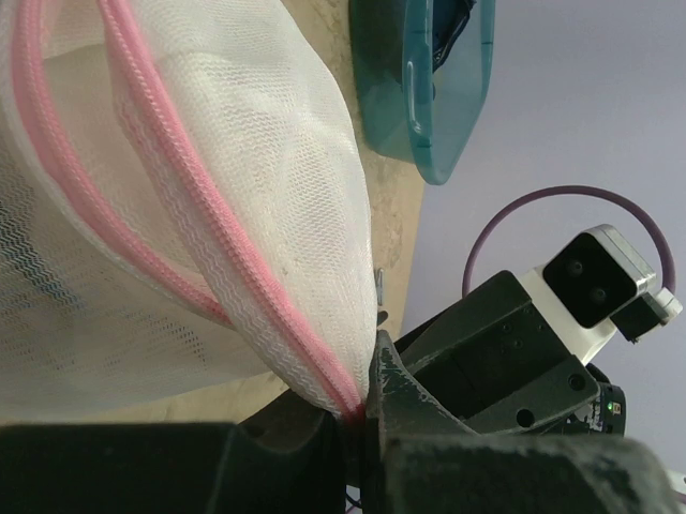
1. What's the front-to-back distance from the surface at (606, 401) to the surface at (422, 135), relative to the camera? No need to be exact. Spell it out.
fifteen centimetres
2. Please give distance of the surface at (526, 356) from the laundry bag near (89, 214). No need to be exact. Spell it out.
twenty centimetres
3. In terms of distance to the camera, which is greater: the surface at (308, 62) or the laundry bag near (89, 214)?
the surface at (308, 62)
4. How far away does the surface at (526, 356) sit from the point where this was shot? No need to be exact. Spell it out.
twenty-two centimetres
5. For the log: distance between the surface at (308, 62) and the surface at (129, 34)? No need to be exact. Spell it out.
five centimetres
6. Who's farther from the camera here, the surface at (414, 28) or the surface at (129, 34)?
the surface at (414, 28)
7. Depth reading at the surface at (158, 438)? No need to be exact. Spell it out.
four centimetres
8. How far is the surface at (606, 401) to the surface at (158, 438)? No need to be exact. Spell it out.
thirty-two centimetres
